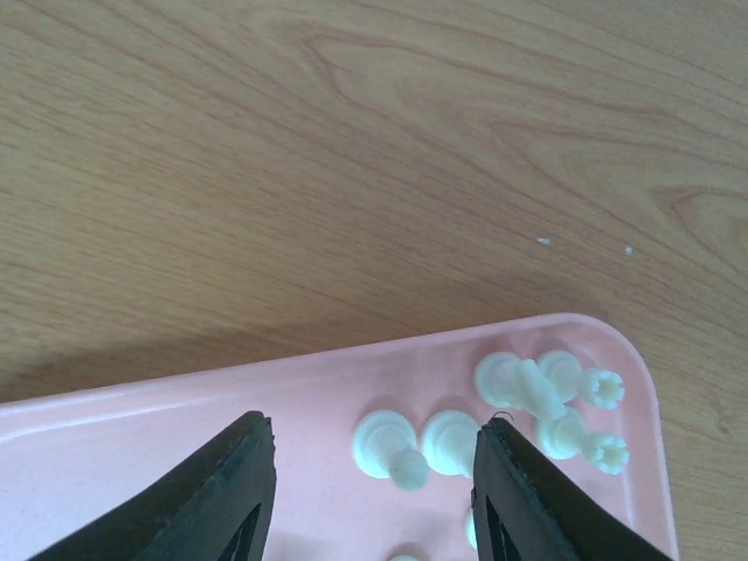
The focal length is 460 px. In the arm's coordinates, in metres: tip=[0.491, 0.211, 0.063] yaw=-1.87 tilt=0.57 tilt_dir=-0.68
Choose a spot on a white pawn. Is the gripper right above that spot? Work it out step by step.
White pawn: pixel (386, 441)
Spot straight below the gripper: (345, 402)
Offset right in the picture ≈ 0.011 m
Offset up in the picture ≈ -0.011 m
Picture right, in the arm's axes = (cos(yaw), sin(yaw)) = (cos(-1.87), sin(-1.87)) = (-0.295, -0.956)
Picture up, in the arm's axes = (-sin(yaw), cos(yaw)) = (0.956, -0.295)
Move = offset right × picture right + offset up × picture up = 0.011 × (-0.295, -0.956) + (-0.011) × (0.956, -0.295) = (-0.014, -0.007) m
Goal = tip + move = (0.491, 0.211) + (-0.014, -0.007) = (0.477, 0.204) m
Length of the move = √((-0.014)² + (-0.007)²) = 0.016 m
Lined up (within 0.02 m)? 0.016 < 0.02, so yes
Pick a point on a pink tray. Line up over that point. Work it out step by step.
Pink tray: pixel (82, 450)
Spot straight below the gripper: (345, 402)
Offset right in the picture ≈ -0.072 m
Offset up in the picture ≈ -0.012 m
Picture right, in the arm's axes = (cos(yaw), sin(yaw)) = (cos(-1.87), sin(-1.87)) = (-0.295, -0.956)
Picture up, in the arm's axes = (-sin(yaw), cos(yaw)) = (0.956, -0.295)
Move = offset right × picture right + offset up × picture up = -0.072 × (-0.295, -0.956) + (-0.012) × (0.956, -0.295) = (0.010, 0.072) m
Goal = tip + move = (0.491, 0.211) + (0.010, 0.072) = (0.501, 0.283) m
Length of the move = √(0.010² + 0.072²) = 0.073 m
Lined up before the move (within 0.02 m)? 0.073 ≥ 0.02, so no
